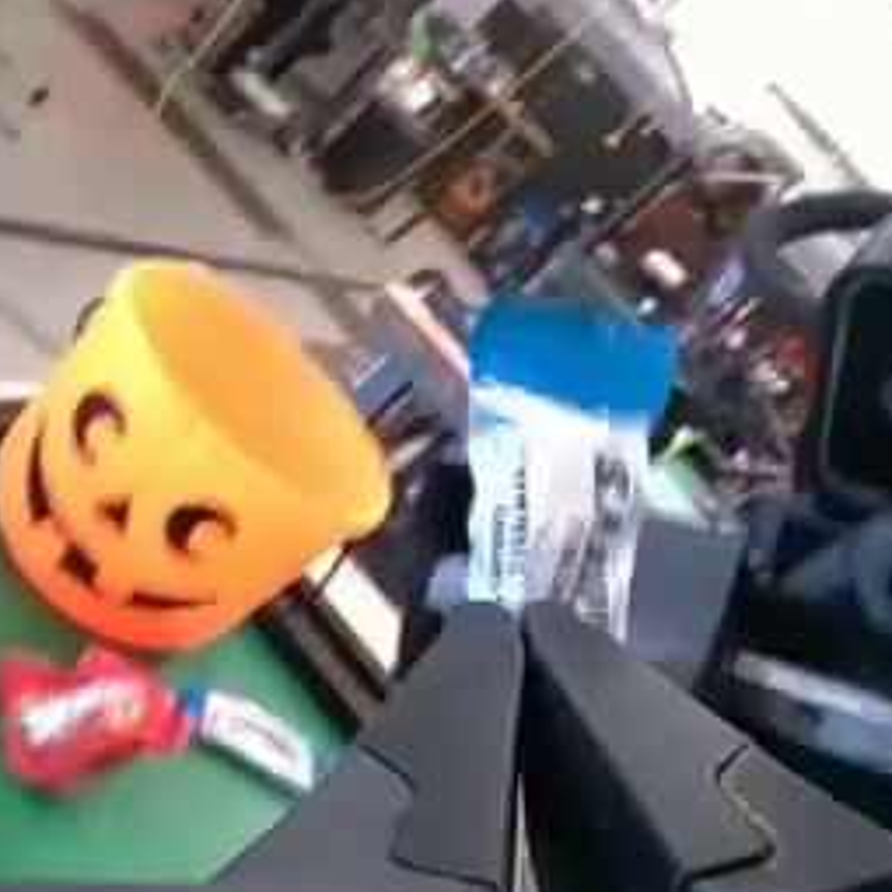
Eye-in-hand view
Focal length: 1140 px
Q1. Measure the width of the red packet from the image.
A1. 7.4 cm

Q2. How far is the red packet from me, looking through this camera?
A2. Somewhere near 46.9 cm.

